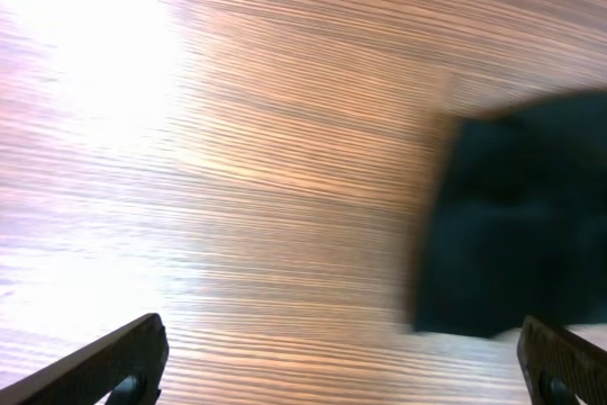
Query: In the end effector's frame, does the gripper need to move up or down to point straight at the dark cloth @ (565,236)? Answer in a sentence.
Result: Move the gripper down.
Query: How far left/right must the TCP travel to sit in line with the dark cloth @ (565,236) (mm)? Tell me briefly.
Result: Probably 180 millimetres to the right.
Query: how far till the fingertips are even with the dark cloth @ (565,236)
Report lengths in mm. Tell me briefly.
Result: Still 184 millimetres.
